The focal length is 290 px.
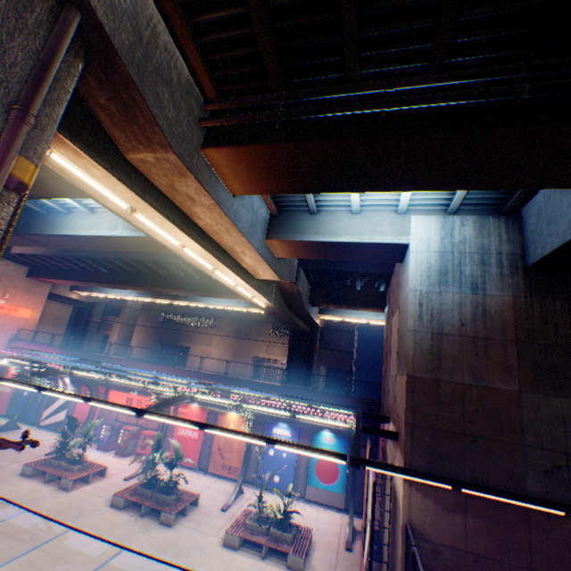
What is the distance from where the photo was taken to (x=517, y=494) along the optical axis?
6836 millimetres

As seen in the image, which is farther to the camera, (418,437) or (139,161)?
(418,437)

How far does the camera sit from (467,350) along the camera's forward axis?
9.38 meters

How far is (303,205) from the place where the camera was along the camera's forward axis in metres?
12.4

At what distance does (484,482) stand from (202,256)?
11831 mm

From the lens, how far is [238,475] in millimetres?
20922

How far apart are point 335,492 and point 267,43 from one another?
23.4 m

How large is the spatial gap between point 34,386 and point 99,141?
10.2 metres

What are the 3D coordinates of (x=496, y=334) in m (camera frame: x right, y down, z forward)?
(6.88, 1.59, 9.31)

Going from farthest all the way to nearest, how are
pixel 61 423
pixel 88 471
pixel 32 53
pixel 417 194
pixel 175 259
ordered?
pixel 61 423 → pixel 175 259 → pixel 88 471 → pixel 417 194 → pixel 32 53

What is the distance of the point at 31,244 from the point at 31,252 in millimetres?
11655

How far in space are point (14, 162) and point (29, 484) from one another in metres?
21.4

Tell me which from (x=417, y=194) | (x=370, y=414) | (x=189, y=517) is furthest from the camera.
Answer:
(x=189, y=517)

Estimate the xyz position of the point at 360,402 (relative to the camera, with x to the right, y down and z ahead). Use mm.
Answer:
(5409, 8418, 20484)

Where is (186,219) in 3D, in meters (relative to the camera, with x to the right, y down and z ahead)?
(-3.26, -2.17, 9.43)

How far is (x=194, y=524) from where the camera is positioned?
49.6 ft

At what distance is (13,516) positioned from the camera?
1364 centimetres

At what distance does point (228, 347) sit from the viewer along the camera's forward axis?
46.2m

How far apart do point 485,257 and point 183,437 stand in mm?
23730

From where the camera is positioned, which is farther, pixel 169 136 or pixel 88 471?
pixel 88 471

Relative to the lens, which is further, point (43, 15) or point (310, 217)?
point (310, 217)

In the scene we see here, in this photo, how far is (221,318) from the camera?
157 feet

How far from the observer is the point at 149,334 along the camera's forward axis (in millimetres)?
50531
